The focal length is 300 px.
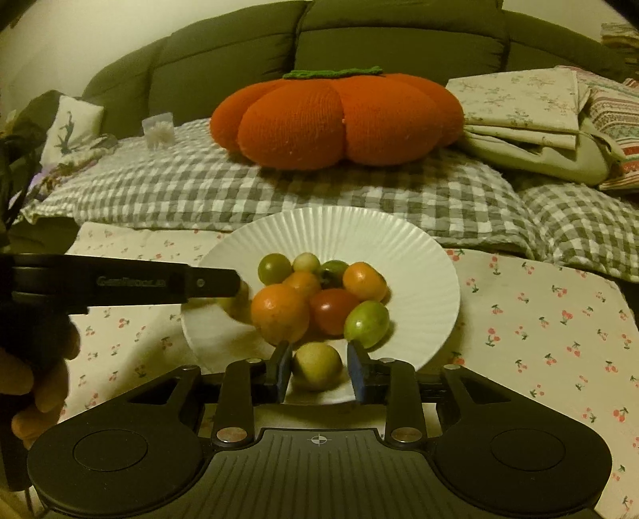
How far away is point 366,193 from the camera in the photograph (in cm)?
32.2

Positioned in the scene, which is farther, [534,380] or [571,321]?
[571,321]

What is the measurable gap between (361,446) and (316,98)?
330mm

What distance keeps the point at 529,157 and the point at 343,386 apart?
43.4 cm

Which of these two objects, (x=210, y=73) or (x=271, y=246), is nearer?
(x=271, y=246)

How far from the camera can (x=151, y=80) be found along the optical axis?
0.813 metres

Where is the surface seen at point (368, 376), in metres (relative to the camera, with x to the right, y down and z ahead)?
(0.016, 0.034, 0.097)

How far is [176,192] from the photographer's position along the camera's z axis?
37.1 centimetres

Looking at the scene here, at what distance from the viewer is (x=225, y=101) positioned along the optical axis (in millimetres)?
352

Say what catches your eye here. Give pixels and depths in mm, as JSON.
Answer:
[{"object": "dark sofa", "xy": [359, 40], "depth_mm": 613}, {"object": "big orange knitted pumpkin cushion", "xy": [335, 119], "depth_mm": 282}, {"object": "white ribbed plate", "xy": [419, 255], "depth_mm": 243}, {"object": "pale yellow-green fruit", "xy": [316, 365], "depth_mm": 131}, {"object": "grey checked blanket", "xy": [199, 191], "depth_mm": 362}]

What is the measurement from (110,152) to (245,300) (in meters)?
0.912

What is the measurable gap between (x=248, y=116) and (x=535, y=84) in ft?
1.641

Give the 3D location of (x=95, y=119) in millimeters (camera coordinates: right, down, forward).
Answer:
(-909, -631, 820)

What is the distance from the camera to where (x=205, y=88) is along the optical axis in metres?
0.761

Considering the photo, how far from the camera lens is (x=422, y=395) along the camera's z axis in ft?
0.279

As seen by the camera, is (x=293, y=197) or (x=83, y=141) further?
(x=83, y=141)

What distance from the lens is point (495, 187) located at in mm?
326

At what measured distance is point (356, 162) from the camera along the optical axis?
32.0cm
